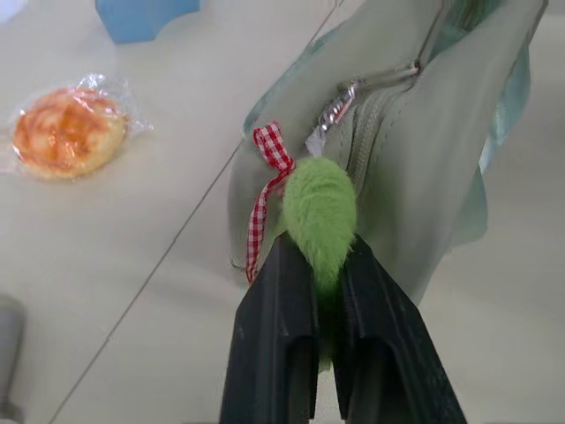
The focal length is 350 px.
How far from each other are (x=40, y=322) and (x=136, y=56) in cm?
29.4

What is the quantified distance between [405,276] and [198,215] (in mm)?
211

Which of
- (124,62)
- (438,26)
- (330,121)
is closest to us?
(330,121)

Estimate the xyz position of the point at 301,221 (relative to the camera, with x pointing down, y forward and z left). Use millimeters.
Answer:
(2, 74, -4)

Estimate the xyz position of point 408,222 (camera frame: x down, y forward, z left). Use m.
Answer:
(0.002, 0.097, -0.035)

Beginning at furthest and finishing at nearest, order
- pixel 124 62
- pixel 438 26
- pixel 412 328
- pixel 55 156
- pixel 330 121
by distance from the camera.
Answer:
pixel 124 62 → pixel 55 156 → pixel 438 26 → pixel 330 121 → pixel 412 328

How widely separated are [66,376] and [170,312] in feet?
0.250

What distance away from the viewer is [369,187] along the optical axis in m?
0.105

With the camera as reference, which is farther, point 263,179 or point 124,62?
point 124,62

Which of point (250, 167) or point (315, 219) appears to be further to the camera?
point (250, 167)

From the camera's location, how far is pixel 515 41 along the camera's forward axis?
11.4 centimetres

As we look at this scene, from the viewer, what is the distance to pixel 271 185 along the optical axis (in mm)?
105

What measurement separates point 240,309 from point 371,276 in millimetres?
26

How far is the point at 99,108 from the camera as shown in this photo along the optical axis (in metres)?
0.314

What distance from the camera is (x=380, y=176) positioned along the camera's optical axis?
0.338ft

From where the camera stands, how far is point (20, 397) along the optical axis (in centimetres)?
22.2

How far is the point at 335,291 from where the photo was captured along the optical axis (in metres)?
0.071

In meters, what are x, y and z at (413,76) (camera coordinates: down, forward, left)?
(-0.049, 0.123, -0.047)

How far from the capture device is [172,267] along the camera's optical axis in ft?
0.852

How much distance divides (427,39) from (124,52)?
370mm

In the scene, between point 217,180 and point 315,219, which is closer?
point 315,219

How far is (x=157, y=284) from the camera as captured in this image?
0.253 m

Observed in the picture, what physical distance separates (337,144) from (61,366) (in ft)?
0.783
